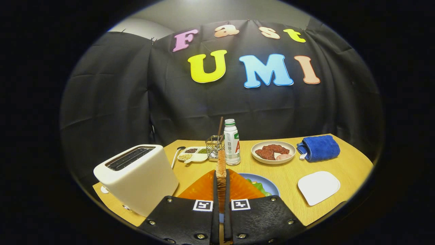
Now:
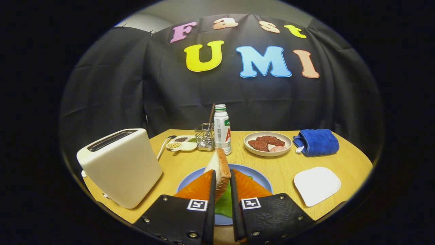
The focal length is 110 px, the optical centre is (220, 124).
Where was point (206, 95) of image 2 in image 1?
[212, 106]
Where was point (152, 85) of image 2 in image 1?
[158, 96]
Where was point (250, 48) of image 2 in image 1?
[252, 57]
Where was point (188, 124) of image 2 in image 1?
[196, 135]
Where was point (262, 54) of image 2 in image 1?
[264, 63]
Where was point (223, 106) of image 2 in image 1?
[232, 121]
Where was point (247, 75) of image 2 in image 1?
[251, 85]
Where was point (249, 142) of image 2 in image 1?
[256, 151]
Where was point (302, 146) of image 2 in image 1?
[305, 153]
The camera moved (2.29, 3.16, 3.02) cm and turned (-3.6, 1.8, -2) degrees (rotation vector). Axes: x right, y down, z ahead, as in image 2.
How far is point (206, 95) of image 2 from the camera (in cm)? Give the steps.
Same point in image 1: (212, 106)
Lens distortion: too large to triangulate
Depth by eye ~ 71.9 cm
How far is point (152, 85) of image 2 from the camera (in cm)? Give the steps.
Same point in image 1: (158, 96)
Lens distortion: too large to triangulate
Depth by eye ~ 71.8 cm
